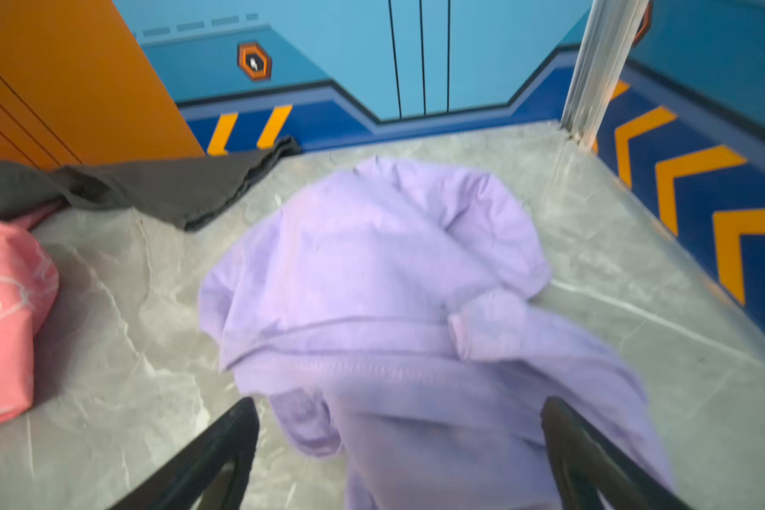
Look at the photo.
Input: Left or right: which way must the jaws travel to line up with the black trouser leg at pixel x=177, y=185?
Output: left
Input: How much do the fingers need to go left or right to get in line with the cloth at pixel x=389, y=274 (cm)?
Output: 0.5 left
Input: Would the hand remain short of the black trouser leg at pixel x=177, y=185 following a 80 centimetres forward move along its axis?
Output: No
